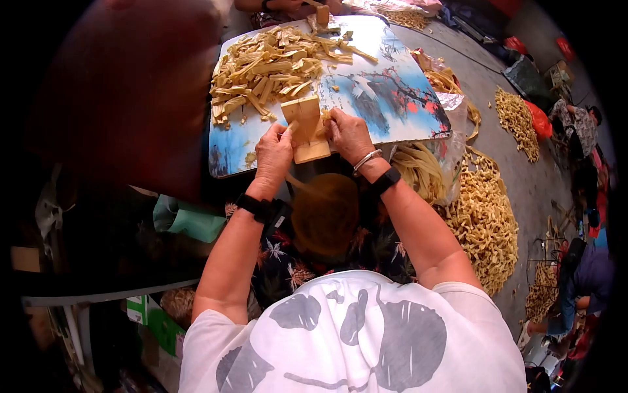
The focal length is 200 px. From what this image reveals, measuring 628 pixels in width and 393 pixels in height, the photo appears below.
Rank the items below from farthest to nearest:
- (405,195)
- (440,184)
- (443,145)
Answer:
(440,184), (443,145), (405,195)

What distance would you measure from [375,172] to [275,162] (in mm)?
163

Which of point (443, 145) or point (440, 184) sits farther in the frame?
point (440, 184)

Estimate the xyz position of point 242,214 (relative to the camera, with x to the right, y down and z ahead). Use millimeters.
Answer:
(-108, 1, 295)

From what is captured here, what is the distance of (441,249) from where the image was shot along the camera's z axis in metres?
0.259

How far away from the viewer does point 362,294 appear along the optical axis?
28.8 cm

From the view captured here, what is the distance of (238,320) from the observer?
0.834 ft

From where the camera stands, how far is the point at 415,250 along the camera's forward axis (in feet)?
0.967

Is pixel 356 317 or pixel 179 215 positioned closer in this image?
pixel 356 317

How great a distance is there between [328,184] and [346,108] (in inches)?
13.32

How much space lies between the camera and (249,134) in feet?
1.363

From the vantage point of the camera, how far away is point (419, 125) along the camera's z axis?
1.271 ft

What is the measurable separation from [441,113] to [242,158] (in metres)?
0.494

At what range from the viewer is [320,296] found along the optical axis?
0.294 m

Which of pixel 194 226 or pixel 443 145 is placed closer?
pixel 443 145

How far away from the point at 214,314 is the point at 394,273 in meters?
0.391

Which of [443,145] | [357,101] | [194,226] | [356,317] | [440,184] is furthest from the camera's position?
[194,226]

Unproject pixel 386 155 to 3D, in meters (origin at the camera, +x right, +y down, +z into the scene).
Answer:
(0.234, -0.189, 0.600)

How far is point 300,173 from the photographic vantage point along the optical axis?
0.899 metres

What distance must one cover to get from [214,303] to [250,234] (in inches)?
4.71

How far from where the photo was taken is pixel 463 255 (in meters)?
0.243

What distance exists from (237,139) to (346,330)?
17.06 inches

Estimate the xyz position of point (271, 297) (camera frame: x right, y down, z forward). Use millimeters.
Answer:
(-98, 194, 431)
